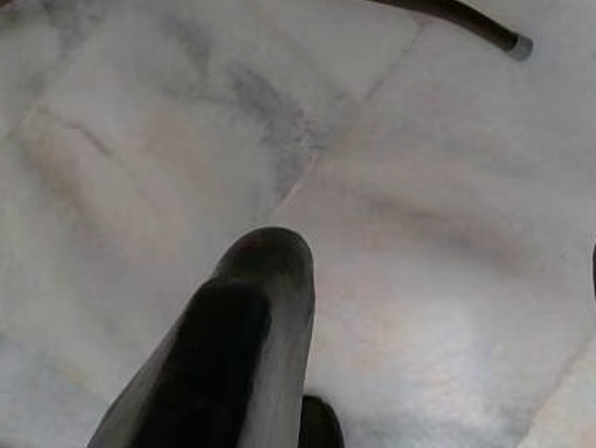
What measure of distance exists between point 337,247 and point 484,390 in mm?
201

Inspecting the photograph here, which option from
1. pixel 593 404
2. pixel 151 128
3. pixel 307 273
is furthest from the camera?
pixel 151 128

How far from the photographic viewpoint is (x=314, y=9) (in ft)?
2.389

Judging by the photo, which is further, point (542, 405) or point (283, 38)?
point (283, 38)

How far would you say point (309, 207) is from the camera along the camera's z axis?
68.7 centimetres

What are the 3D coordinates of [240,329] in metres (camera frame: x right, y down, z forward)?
(-0.006, 0.011, 0.070)

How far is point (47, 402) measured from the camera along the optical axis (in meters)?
0.681

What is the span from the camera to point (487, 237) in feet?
2.176

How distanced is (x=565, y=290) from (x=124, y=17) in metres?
0.550

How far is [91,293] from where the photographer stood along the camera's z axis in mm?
697

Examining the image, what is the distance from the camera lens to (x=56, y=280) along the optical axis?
2.307 ft

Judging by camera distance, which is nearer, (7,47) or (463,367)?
(463,367)

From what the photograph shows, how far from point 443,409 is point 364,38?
391 millimetres

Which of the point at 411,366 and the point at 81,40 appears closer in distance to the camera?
the point at 411,366

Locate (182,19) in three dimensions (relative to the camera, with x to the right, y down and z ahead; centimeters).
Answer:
(-12.5, -22.3, 74.4)

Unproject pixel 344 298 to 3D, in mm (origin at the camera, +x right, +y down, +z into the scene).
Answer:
(46, 73, 668)

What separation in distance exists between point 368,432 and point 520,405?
149 millimetres

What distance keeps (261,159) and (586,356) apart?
1.253 ft

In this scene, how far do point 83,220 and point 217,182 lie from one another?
13.9 cm

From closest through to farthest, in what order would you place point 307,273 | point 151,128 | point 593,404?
point 307,273 < point 593,404 < point 151,128

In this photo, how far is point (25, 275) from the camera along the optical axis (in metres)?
0.708

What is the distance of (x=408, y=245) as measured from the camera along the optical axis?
26.39 inches

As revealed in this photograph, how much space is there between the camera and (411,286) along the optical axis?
2.175ft
